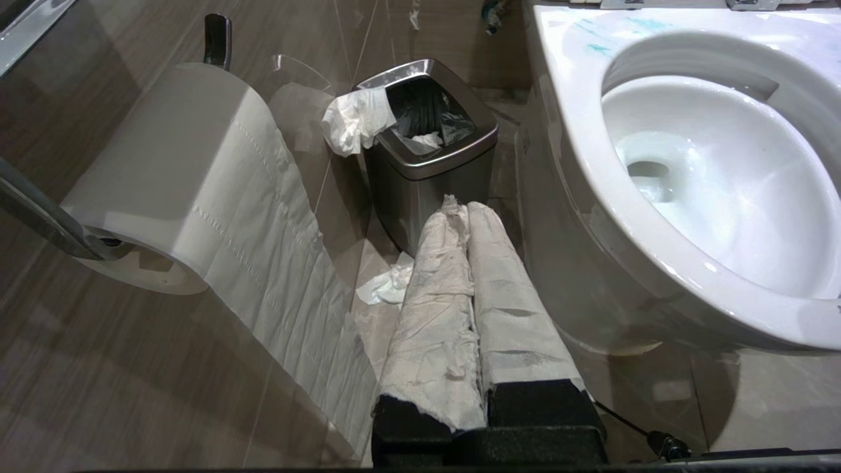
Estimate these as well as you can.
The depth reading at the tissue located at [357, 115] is 66 cm.
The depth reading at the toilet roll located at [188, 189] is 19 cm.
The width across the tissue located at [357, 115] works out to 11 cm.
